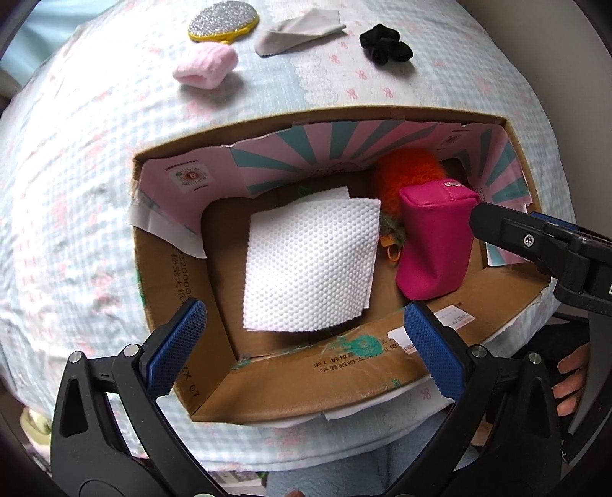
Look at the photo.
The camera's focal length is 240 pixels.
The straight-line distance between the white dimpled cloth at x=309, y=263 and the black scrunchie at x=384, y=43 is 0.273m.
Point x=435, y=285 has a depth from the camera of 0.170m.
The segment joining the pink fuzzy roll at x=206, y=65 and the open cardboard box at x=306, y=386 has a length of 0.287m.
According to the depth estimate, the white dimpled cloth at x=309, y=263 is 0.162m from the camera.
